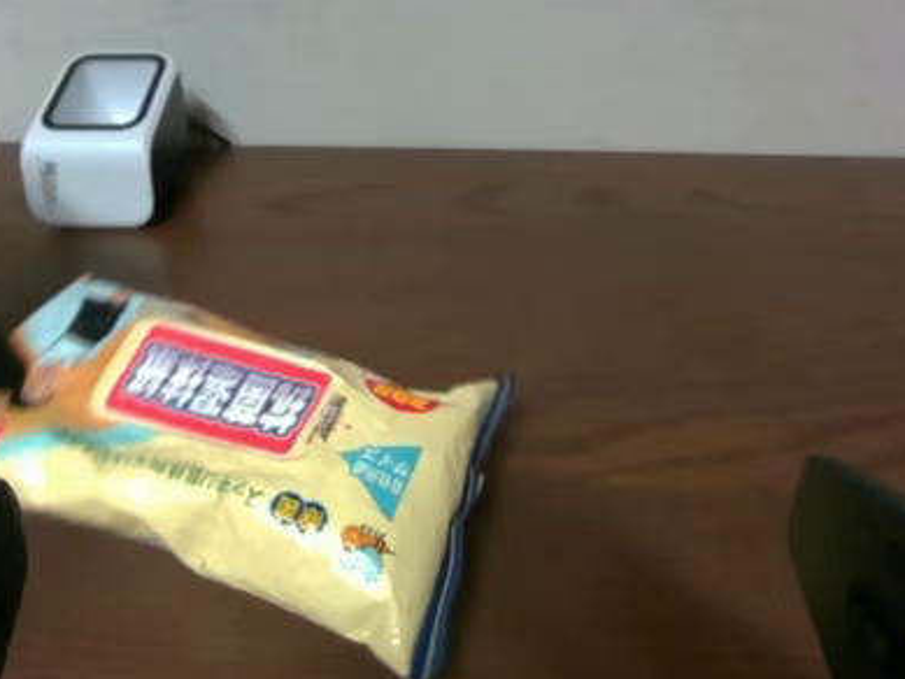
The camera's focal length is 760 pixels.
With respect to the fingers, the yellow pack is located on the left.
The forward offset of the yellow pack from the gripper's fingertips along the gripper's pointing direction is 6 inches.
